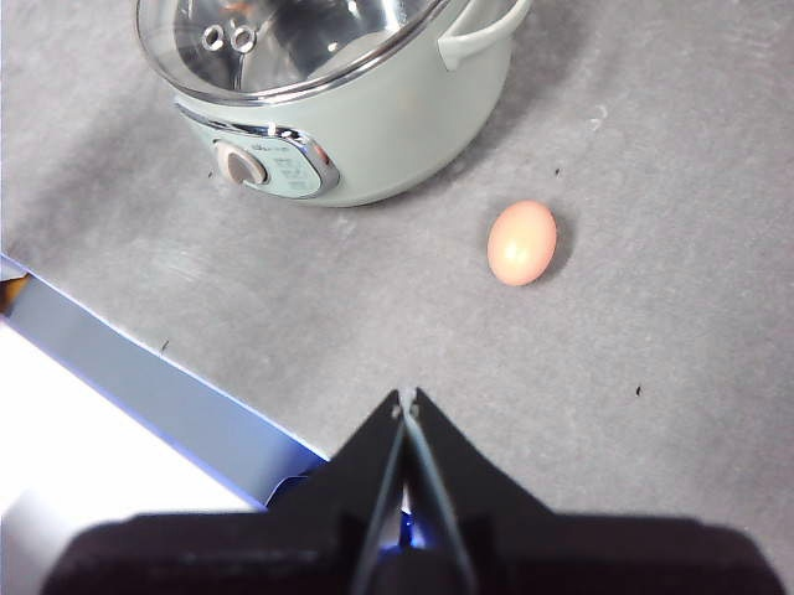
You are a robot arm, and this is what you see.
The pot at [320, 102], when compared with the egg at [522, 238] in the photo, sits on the left.
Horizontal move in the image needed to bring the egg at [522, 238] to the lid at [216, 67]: left.
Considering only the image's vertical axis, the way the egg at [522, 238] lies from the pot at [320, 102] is down.
